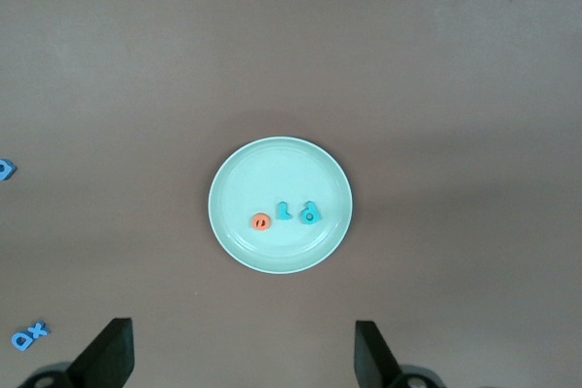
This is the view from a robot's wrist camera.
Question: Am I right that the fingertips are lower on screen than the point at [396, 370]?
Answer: No.

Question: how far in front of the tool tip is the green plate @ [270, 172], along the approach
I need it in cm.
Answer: 37.0 cm or so.

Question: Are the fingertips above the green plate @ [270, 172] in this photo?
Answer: No.

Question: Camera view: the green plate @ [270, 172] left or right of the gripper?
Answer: For the green plate @ [270, 172], it's right.

